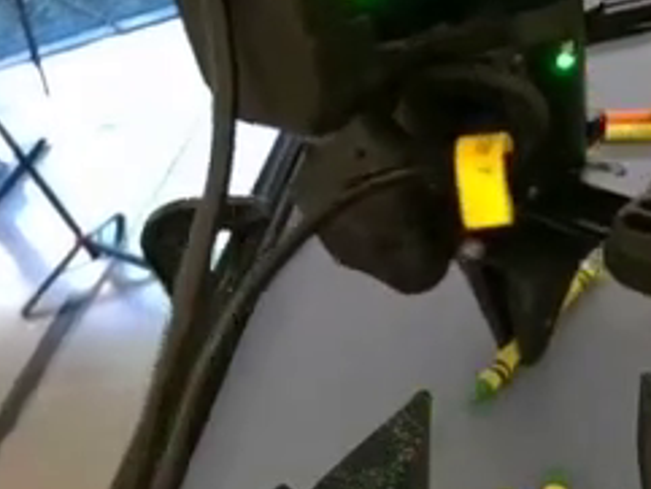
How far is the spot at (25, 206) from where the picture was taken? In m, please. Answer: 2.830m.
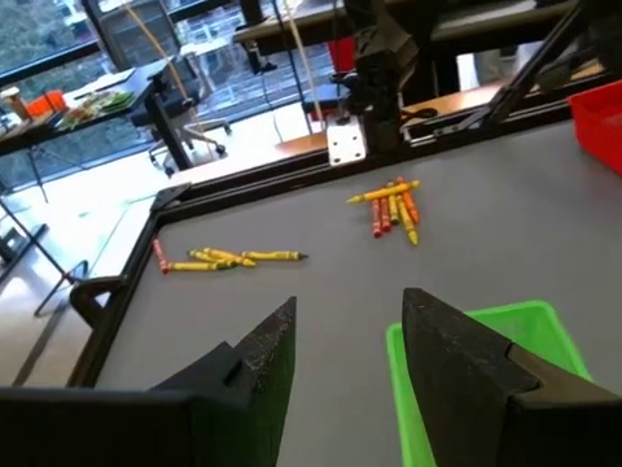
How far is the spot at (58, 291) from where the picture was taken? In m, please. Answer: 2.188m.
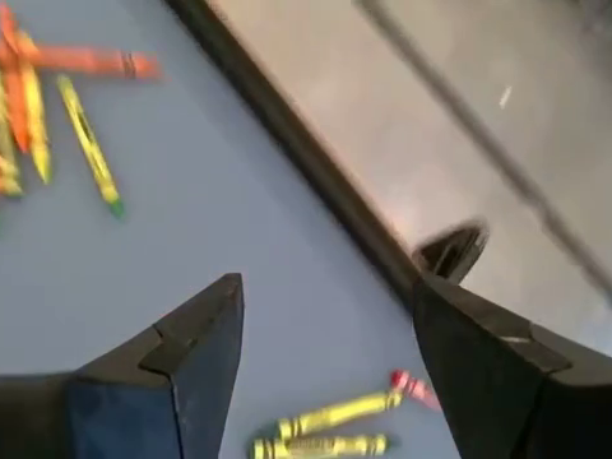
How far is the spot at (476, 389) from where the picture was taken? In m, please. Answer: 0.078m.
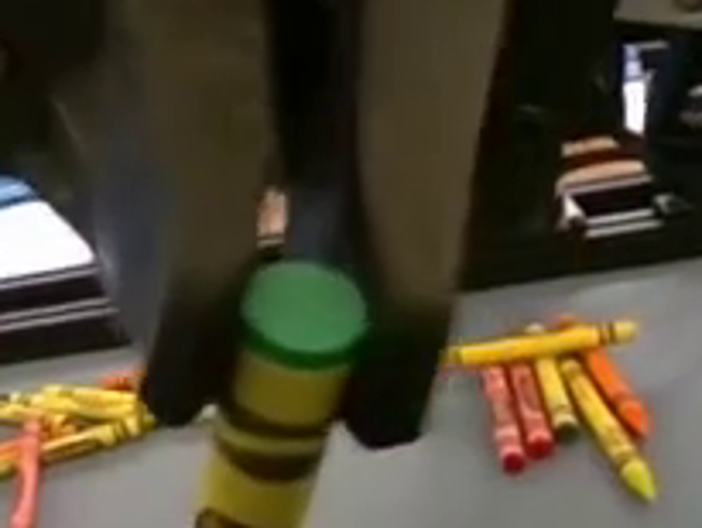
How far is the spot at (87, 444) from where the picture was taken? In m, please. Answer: 0.458m.
